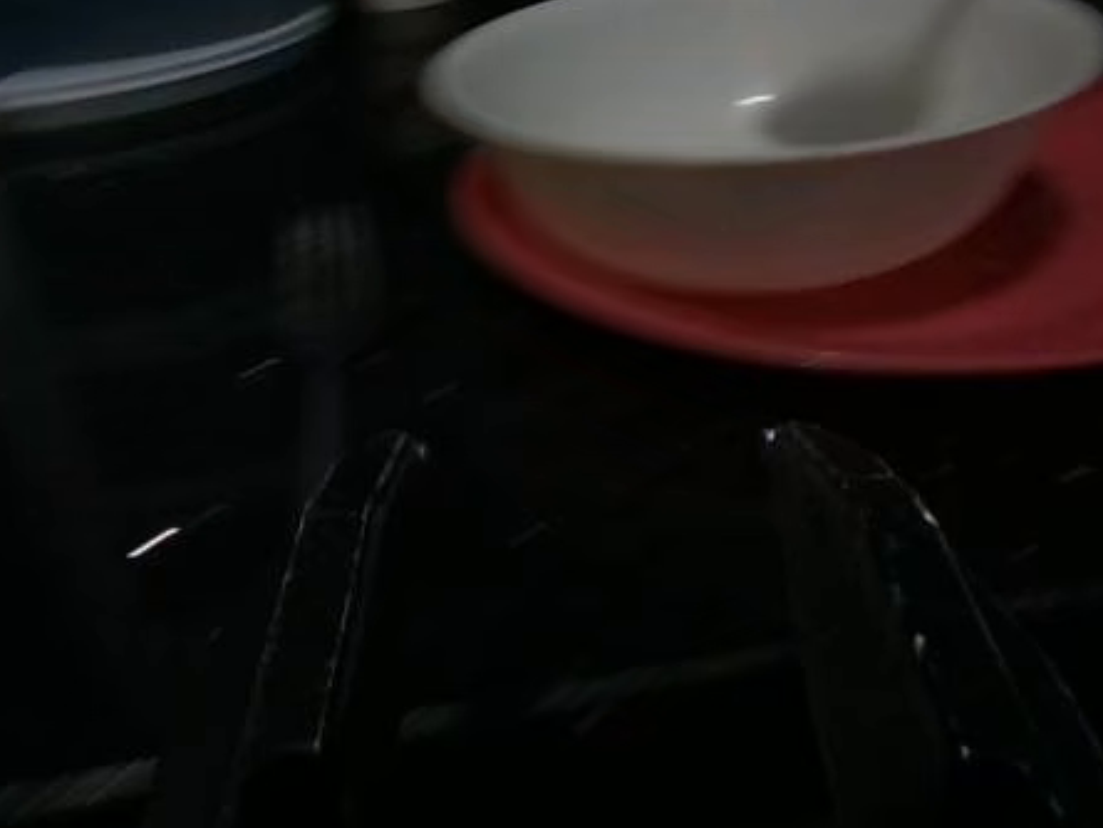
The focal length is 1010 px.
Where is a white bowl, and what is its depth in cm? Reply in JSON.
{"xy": [675, 125], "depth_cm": 31.1}
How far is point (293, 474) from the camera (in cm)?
20.9
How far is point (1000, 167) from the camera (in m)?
0.212
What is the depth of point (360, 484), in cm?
9.1
